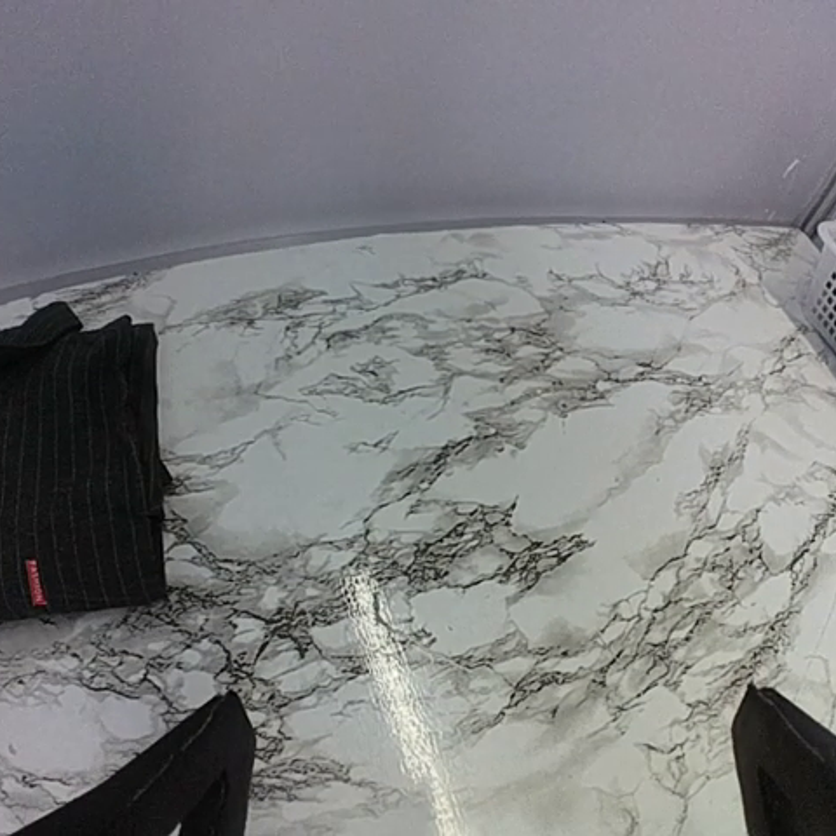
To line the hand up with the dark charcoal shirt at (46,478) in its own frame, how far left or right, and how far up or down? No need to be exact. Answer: 26 cm left; 5 cm down.
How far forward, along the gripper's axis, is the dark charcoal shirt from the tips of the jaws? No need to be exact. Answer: Approximately 18 cm.
